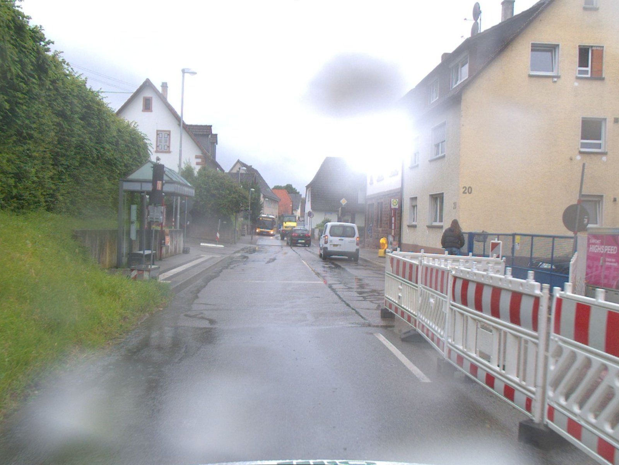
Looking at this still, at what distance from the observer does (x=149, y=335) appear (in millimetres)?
13882

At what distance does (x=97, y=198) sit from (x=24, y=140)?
25.0ft

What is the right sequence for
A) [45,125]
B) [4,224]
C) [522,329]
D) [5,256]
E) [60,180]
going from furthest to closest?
[60,180]
[45,125]
[4,224]
[5,256]
[522,329]

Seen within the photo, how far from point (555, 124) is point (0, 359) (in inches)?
919

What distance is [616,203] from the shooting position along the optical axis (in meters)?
24.9

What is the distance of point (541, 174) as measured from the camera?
24.1 meters

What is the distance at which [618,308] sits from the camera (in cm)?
394

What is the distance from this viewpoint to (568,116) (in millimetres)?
24710

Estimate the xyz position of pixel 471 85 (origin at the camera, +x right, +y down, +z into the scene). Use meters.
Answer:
(6.28, -5.44, 24.45)

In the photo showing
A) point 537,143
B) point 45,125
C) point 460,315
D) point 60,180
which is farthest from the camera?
point 537,143

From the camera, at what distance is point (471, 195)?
2452 cm

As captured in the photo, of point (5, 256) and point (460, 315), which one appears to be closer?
point (460, 315)

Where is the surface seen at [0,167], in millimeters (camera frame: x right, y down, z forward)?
(-6766, -1353, 13486)

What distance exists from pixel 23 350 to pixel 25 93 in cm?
967

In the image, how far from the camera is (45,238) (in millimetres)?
12809

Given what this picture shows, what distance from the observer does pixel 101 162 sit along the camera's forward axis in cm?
2182

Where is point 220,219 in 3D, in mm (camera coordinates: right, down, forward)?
(-6720, -943, 47057)

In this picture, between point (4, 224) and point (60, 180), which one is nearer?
point (4, 224)

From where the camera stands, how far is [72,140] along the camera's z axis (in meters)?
18.3

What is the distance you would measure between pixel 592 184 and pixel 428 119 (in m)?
7.84

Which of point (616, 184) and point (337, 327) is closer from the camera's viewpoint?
point (337, 327)

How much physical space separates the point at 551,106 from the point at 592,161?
264cm

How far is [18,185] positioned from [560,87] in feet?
65.3
